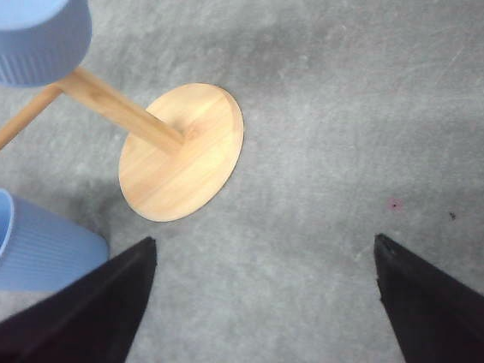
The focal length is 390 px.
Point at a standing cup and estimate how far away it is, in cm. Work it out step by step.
Pixel: (35, 246)
Opposite edges: (46, 210), (46, 292)
Size in the image = 292 - 210 = 82 px
Actual size ≈ 7.2 cm
Distance = focal length * actual size / size in the image = 390 * 7.2 / 82 = 34.2 cm
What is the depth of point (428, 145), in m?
0.279
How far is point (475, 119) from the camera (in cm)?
27.1
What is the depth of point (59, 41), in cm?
21.0
